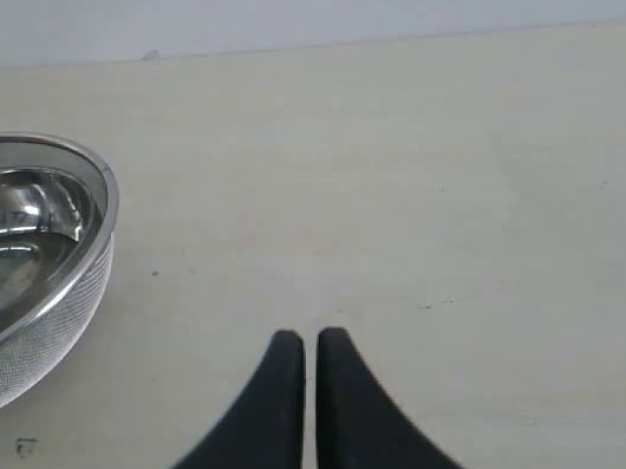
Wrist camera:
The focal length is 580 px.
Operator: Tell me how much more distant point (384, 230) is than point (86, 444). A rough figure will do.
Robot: 0.10 m, approximately.
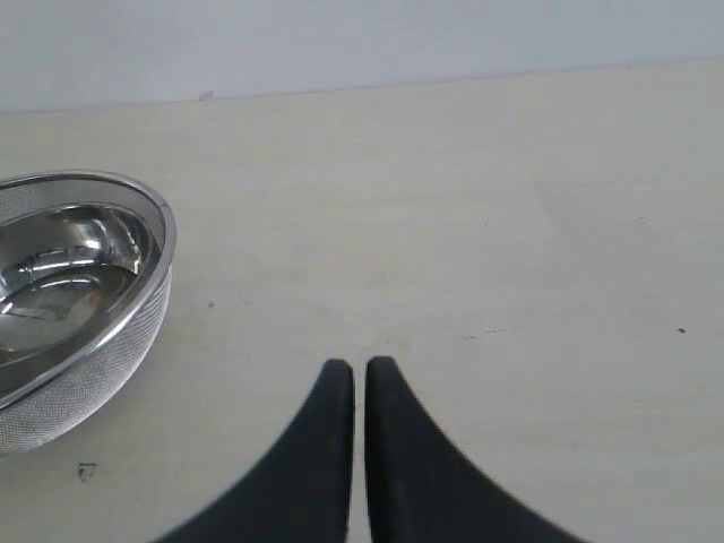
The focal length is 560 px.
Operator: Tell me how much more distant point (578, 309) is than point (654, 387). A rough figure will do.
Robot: 0.05 m, approximately.
